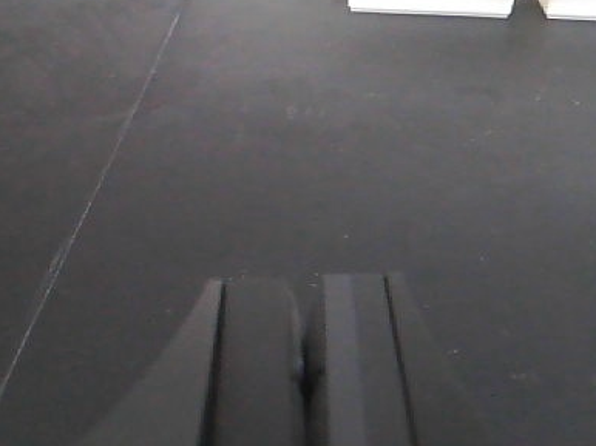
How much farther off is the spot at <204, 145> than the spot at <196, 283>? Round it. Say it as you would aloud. Nine centimetres
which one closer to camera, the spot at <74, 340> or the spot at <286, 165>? The spot at <74, 340>
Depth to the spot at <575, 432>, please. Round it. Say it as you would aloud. Twenty-nine centimetres
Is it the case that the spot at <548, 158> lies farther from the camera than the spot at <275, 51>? No
